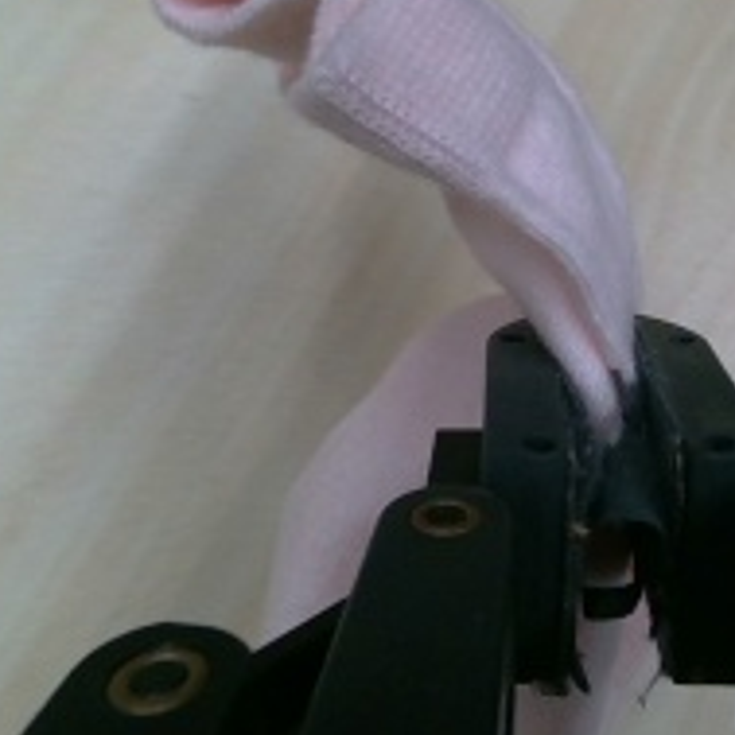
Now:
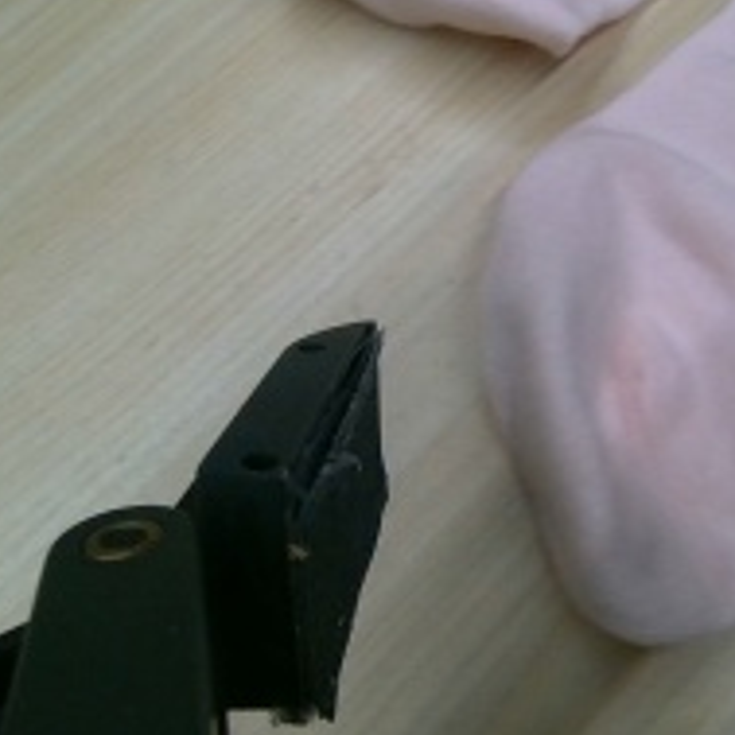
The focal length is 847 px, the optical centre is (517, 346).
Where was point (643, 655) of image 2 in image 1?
out of view
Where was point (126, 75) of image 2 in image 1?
out of view
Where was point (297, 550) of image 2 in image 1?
on the gripper
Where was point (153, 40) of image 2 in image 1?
out of view
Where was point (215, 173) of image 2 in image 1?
out of view
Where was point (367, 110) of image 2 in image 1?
out of view
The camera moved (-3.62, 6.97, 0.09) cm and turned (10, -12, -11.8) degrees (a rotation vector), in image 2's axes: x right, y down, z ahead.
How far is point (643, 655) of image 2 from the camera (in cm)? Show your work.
Same point in image 1: out of view, so can't triangulate
Depth by eye ~ 12.5 cm
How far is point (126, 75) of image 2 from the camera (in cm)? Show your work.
Same point in image 1: out of view, so can't triangulate
Depth by eye ~ 15.8 cm
